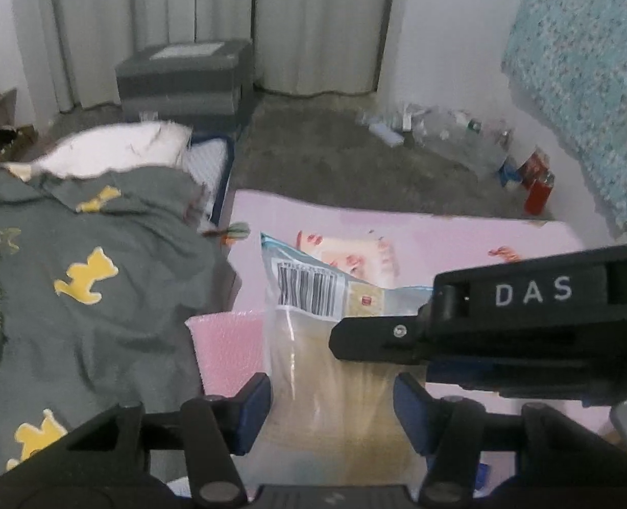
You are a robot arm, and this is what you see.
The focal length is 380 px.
<question>What depth would a depth sensor at the camera report for the pink mat located at (457, 240) (inches)? Leave out the unit. If it isn't there, say "N/A".</question>
<answer>20.5</answer>
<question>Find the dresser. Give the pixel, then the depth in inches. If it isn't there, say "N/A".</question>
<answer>N/A</answer>
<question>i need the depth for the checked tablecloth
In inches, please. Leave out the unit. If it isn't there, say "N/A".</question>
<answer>N/A</answer>
<question>I need to know: is the pink bubble pouch over 20 in from the camera? If it isn't there, say "N/A".</question>
<answer>nope</answer>
<question>how far away is the spot at (552, 84) from the camera in this shot
In inches, please. Leave out the unit.</question>
<answer>49.5</answer>
<question>How far into the scene is the grey cat-print cloth located at (90, 301), counting from the camera (inches)? Leave out the unit. If it isn't there, say "N/A".</question>
<answer>12.1</answer>
